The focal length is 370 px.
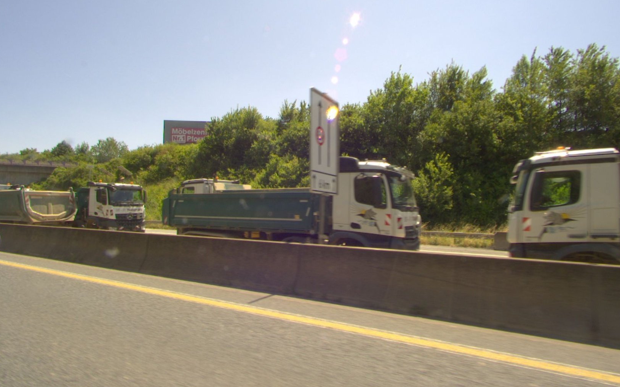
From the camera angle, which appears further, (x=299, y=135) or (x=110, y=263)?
(x=299, y=135)

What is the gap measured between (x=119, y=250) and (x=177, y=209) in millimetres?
4584

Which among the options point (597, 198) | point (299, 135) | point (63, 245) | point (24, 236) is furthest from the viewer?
point (299, 135)

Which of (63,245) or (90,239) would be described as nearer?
(90,239)

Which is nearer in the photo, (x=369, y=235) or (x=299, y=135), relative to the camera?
(x=369, y=235)

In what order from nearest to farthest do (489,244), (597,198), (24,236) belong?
(597,198), (24,236), (489,244)

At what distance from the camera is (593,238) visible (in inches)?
299

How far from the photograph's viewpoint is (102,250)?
912cm

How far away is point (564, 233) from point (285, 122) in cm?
4102

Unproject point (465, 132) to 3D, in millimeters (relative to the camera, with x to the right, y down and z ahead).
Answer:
(11803, -4459, 28870)

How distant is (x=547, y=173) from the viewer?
8040 mm

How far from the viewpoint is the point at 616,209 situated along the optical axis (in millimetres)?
7468

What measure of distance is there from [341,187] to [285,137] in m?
31.2

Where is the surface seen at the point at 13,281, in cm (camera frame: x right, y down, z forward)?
(-565, 160, 695)

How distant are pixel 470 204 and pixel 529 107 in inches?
357

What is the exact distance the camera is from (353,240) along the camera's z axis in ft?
34.9

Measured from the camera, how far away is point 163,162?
2174 inches

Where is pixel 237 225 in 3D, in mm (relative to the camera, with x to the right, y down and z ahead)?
(-2308, 984, 11869)

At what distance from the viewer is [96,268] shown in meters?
8.35

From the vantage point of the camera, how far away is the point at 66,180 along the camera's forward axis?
57269mm

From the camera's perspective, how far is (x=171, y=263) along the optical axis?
7.79 meters

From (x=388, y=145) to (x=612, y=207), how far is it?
94.3ft

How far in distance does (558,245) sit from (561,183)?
1308 millimetres
